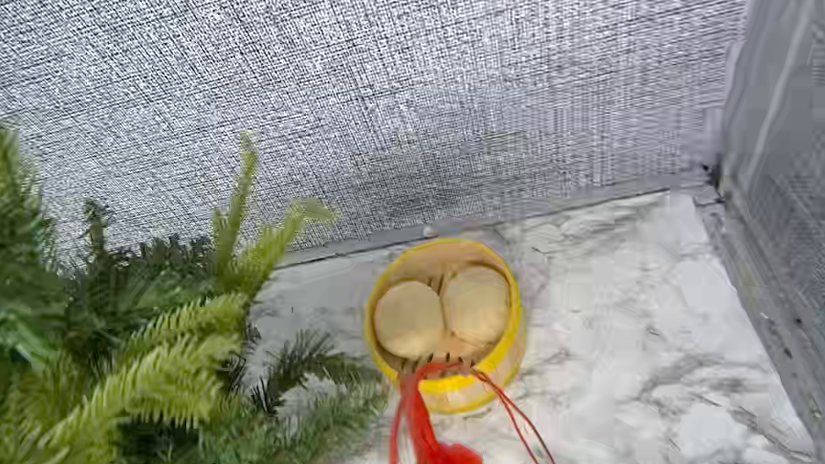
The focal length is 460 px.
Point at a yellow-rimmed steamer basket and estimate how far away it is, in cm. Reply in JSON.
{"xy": [453, 393], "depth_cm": 43.0}
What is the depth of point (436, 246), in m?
0.51
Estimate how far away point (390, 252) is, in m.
0.61
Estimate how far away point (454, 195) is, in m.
0.57
